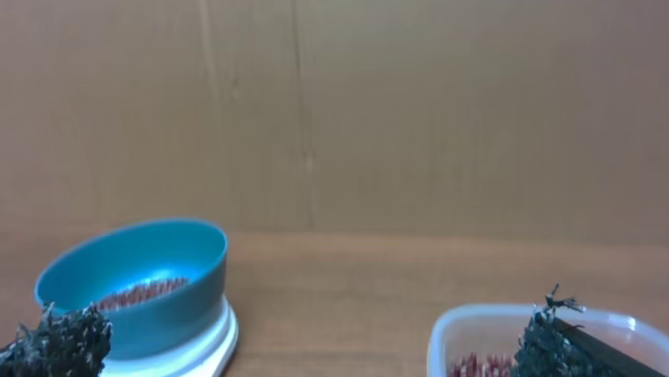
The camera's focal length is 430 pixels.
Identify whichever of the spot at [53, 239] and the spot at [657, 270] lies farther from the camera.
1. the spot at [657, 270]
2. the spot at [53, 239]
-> 2
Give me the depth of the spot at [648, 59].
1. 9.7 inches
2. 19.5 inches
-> 2
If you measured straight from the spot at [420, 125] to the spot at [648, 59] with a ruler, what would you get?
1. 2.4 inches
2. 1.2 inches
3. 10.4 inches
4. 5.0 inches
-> 3
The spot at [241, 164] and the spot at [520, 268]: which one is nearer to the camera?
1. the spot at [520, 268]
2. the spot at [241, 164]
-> 1
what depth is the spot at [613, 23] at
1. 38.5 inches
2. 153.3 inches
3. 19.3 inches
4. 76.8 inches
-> 3
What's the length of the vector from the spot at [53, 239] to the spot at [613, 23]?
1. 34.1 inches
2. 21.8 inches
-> 1
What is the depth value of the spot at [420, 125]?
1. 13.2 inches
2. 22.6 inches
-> 2
